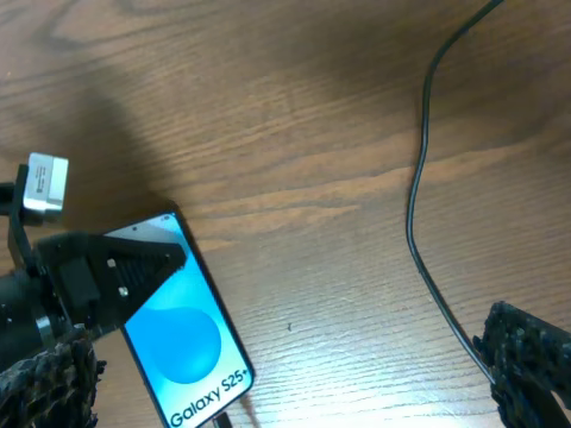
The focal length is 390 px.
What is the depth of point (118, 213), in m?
0.349
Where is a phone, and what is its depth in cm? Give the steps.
Location: (187, 348)
Opposite edges: (127, 341), (220, 299)
Apparent size = √((220 - 127)² + (341 - 299)²) = 102 px
Physical size ≈ 8.0 cm
Depth = focal length · physical size / apparent size = 390 · 8.0 / 102 = 30.6 cm
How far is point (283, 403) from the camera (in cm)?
30.6
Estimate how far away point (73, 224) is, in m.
0.359
